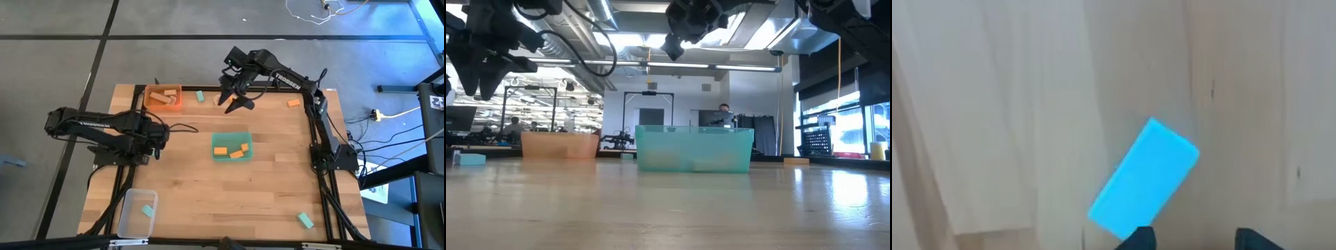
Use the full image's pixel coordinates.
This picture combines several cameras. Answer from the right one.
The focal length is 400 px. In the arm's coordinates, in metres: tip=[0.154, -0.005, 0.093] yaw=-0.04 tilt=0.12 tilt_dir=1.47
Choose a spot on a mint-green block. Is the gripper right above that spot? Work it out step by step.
Mint-green block: at (1143, 179)
Going straight down, the gripper lands at: (1178, 171)
Offset right in the image ≈ -0.018 m
Offset up in the image ≈ -0.005 m
Image right, in the arm's axes = (cos(yaw), sin(yaw)) = (cos(-0.04), sin(-0.04)) = (0.999, -0.040)
Image up, in the arm's axes = (-sin(yaw), cos(yaw)) = (0.040, 0.999)
Move = offset right * image right + offset up * image up = -0.018 * (0.999, -0.040) + (-0.005) * (0.040, 0.999) = (-0.018, -0.004) m
New position = tip + move = (0.154, -0.005) + (-0.018, -0.004) = (0.136, -0.009) m
Length of the move = sqrt((-0.018)^2 + (-0.004)^2) = 0.018 m
Lined up (within 0.02 m)? 0.018 < 0.02, so yes
